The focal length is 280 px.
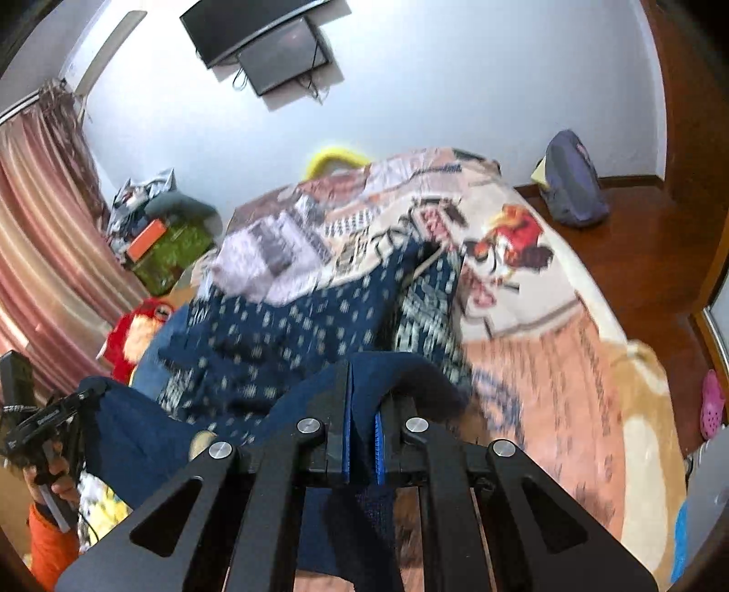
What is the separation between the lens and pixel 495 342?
29.7cm

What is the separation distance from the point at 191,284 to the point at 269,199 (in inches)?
25.41

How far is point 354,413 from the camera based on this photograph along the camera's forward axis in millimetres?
84

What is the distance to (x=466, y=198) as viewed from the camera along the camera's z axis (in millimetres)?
496

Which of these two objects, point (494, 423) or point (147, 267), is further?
point (147, 267)

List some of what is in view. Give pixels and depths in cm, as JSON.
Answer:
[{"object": "patterned bedspread", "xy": [524, 283], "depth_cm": 36.1}, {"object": "backpack", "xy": [572, 180], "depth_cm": 90.7}]

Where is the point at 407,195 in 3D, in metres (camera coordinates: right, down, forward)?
(0.104, -0.213, 0.535)

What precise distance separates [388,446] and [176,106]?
6.124 feet

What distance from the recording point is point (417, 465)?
0.209ft

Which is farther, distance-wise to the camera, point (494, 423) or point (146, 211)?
point (146, 211)

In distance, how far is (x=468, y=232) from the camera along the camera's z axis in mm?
462

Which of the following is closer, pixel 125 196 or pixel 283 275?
pixel 283 275

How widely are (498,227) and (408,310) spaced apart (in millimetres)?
271

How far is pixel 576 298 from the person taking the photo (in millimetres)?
293

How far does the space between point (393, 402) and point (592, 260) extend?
4.042 ft

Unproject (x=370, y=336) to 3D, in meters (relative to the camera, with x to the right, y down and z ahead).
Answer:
(0.016, 0.037, 0.291)

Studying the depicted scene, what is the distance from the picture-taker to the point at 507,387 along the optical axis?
0.830 feet

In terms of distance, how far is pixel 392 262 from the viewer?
34.2 cm
